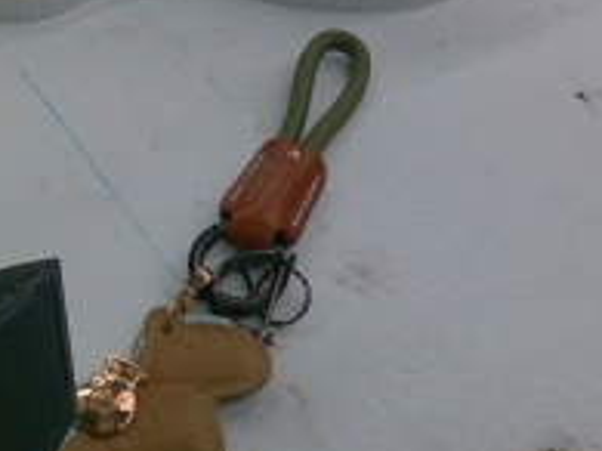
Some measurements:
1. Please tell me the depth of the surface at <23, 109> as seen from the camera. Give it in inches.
Roughly 8.9 inches
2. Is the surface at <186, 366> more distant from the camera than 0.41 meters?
No
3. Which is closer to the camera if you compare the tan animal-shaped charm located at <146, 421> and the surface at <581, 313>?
The tan animal-shaped charm located at <146, 421>
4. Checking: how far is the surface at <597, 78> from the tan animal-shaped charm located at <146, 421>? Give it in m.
Roughly 0.217 meters
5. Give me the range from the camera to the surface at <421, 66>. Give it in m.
Roughly 0.261 meters
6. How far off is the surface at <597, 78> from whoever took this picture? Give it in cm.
Roughly 26.6 centimeters
